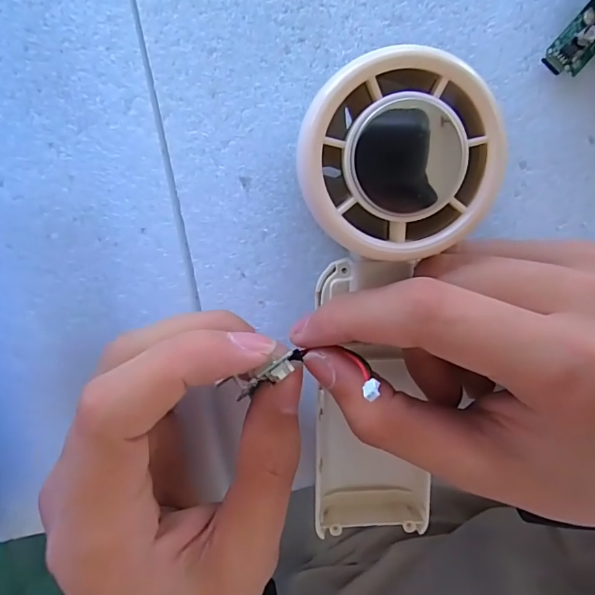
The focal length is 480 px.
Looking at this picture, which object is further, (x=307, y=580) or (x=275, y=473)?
(x=307, y=580)

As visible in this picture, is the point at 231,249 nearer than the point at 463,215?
No

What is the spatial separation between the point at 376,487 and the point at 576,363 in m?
0.110

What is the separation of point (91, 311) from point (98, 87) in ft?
0.274

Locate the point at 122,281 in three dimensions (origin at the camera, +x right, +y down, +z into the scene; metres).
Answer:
(-0.067, -0.006, 0.183)

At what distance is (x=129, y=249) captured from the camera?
181 mm

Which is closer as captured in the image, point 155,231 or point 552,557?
point 155,231

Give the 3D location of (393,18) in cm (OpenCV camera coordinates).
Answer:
(3.5, -10.2, 17.2)

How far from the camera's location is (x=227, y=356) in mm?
123

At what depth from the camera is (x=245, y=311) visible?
0.182 meters

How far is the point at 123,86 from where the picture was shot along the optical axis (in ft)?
0.568

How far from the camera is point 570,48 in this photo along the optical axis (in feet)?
0.546

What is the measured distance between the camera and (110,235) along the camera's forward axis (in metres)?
0.180

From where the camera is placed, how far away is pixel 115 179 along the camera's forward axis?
0.582ft

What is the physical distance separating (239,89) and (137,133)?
4.1 centimetres

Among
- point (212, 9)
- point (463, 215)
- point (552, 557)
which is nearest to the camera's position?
point (463, 215)

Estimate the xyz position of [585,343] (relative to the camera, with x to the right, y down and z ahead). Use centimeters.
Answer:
(6.7, 1.1, 11.1)

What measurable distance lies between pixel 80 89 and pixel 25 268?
2.74 inches

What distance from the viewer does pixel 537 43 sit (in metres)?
0.172

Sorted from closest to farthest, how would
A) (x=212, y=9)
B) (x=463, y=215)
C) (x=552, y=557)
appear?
(x=463, y=215), (x=212, y=9), (x=552, y=557)

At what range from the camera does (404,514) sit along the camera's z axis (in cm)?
18.8

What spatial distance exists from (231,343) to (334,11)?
130mm

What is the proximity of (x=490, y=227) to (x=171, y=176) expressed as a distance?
0.399 feet
